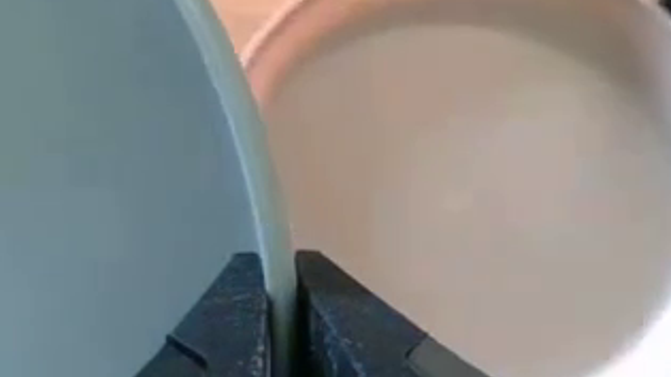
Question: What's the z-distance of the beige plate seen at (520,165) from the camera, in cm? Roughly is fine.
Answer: 28

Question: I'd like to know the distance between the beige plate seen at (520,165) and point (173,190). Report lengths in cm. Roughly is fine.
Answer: 19

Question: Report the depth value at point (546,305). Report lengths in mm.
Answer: 271

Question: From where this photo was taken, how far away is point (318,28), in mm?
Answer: 288

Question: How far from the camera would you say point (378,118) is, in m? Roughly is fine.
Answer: 0.29

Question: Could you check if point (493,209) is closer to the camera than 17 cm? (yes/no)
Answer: No.

